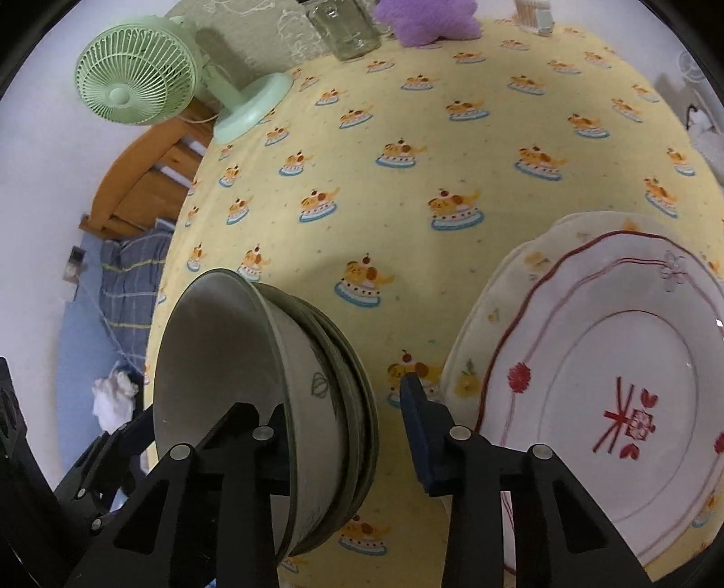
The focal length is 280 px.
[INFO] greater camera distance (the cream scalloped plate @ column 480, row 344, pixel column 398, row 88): Pixel column 398, row 88
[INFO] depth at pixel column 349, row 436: 8.8 cm
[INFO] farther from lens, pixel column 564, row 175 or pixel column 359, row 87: Pixel column 359, row 87
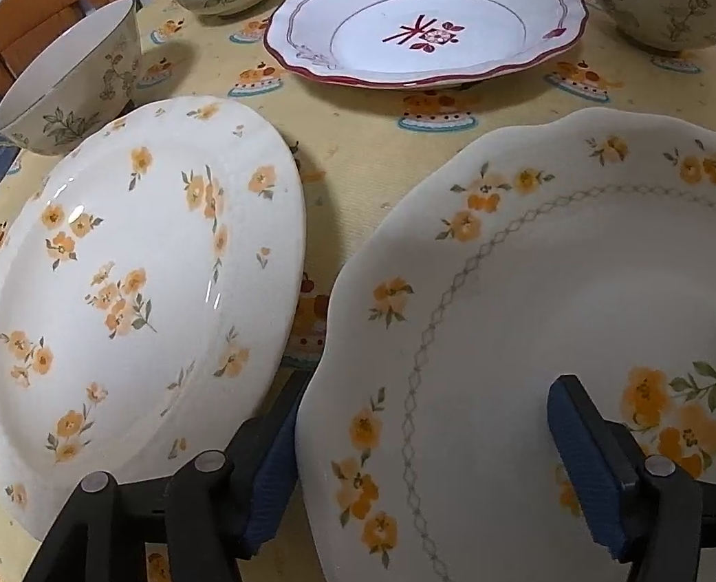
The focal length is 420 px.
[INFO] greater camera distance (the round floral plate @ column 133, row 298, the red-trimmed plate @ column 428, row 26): The red-trimmed plate
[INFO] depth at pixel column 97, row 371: 15.9 cm
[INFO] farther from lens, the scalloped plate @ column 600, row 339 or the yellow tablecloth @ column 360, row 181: The yellow tablecloth
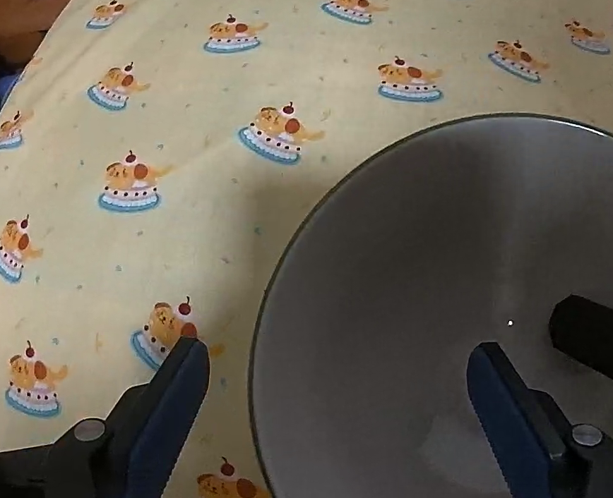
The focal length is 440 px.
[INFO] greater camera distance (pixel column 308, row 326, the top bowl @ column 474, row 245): The top bowl @ column 474, row 245
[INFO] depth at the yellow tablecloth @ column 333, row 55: 24.2 cm
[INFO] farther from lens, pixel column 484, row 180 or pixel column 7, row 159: Pixel column 7, row 159
